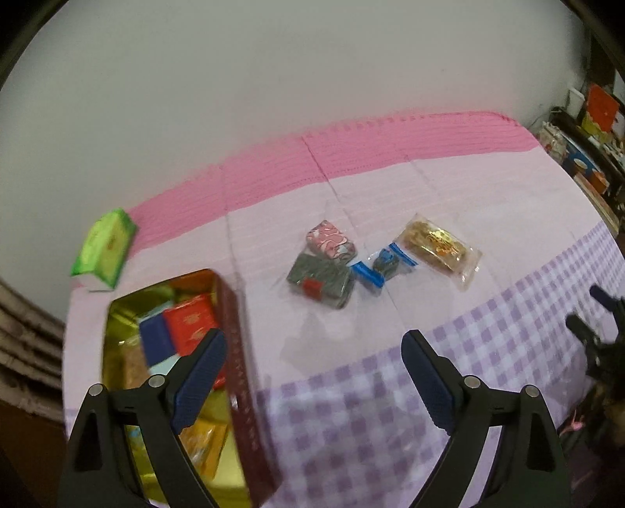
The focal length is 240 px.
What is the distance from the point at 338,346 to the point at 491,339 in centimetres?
16.1

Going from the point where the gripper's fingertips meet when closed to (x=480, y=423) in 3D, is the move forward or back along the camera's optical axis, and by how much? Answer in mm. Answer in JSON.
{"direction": "back", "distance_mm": 84}

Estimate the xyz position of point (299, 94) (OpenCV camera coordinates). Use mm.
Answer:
(-25, -297, 343)

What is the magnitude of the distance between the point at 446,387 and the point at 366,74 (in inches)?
18.89

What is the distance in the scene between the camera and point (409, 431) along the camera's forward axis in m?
0.160

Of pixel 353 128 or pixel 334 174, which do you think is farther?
pixel 353 128

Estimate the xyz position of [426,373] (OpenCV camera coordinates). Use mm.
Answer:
(44, 42, 79)

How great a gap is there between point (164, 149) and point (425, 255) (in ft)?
1.476

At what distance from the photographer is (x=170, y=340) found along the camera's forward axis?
216 millimetres

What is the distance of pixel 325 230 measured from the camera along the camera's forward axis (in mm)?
258

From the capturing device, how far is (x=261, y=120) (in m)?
0.365

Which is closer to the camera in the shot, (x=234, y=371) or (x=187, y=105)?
(x=234, y=371)

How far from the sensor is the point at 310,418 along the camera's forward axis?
0.180 m

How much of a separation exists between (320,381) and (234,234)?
0.214 m

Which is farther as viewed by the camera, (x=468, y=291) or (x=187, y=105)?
(x=187, y=105)

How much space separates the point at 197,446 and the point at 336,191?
1.140 feet

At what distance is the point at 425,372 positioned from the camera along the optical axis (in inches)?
3.12

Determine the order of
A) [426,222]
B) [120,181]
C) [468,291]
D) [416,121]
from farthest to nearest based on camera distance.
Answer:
[416,121] > [120,181] > [426,222] > [468,291]

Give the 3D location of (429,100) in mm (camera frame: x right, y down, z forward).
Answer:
(256, -365, 398)

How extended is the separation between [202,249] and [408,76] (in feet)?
1.628

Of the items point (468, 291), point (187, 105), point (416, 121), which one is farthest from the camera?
point (416, 121)

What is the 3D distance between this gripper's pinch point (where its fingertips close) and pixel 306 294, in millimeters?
117

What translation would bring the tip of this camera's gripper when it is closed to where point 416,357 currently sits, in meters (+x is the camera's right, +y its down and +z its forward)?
(0.043, 0.004, -0.042)

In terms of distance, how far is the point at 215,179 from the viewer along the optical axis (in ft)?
1.266

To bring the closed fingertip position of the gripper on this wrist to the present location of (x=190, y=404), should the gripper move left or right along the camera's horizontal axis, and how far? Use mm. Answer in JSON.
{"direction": "left", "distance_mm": 43}

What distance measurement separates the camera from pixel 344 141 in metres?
0.390

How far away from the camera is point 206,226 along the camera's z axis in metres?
0.326
